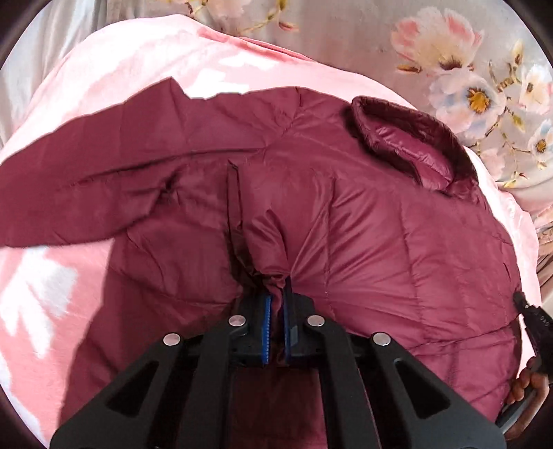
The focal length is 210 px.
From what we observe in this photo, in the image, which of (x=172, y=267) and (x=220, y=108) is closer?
(x=172, y=267)

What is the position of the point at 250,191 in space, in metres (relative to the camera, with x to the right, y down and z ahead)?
(-0.017, -0.021, 0.132)

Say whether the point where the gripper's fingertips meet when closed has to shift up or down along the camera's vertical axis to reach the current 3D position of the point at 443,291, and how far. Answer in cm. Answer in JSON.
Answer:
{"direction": "down", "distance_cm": 1.9}

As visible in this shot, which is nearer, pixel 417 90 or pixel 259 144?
pixel 259 144

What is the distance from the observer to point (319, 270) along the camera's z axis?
120 mm

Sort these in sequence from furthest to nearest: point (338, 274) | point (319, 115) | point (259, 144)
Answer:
point (319, 115)
point (259, 144)
point (338, 274)

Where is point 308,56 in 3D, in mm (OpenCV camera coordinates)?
(68, -363, 351)

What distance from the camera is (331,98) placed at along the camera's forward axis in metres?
0.247

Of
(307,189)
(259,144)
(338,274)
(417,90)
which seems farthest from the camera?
(417,90)

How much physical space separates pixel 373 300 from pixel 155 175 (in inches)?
6.45

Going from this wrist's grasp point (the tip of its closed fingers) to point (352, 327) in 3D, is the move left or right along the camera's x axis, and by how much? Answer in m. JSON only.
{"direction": "right", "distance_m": 0.041}

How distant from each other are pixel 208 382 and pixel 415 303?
0.451 ft

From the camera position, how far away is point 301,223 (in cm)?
13.1

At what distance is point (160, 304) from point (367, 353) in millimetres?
98

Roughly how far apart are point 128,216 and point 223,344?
0.101 meters

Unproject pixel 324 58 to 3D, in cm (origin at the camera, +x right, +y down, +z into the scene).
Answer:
(10.1, -35.4, 34.4)

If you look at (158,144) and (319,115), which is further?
(319,115)

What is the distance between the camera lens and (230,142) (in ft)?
0.528

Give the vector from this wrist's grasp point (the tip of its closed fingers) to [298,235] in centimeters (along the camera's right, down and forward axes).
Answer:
(1.3, -2.9, -0.5)

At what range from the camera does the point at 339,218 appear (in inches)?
5.61

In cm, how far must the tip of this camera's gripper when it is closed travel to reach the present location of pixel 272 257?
2.7

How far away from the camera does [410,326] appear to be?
0.352 ft

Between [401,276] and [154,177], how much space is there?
0.605ft

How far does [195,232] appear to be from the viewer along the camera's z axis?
116mm

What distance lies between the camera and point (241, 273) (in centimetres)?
11.0

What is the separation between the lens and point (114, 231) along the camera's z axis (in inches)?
4.23

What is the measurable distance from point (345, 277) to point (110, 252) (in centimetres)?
14.5
